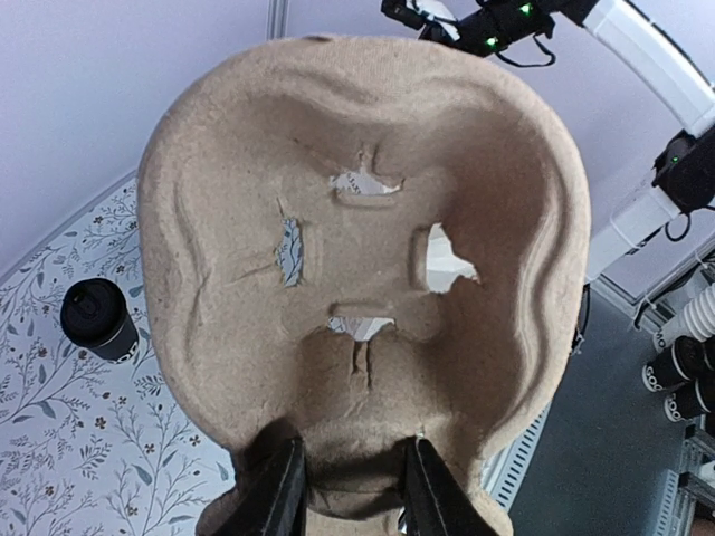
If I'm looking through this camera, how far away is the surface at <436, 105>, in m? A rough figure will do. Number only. 0.07
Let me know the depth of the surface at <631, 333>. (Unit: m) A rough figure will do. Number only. 0.65
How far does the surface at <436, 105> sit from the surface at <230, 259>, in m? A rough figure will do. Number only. 0.06
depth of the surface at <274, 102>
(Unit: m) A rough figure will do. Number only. 0.08
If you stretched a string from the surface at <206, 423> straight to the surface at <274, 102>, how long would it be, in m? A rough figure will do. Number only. 0.08
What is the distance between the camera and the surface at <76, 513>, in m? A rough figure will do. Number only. 0.32
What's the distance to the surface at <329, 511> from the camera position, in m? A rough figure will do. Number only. 0.09
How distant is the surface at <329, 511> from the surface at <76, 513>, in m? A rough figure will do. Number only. 0.48
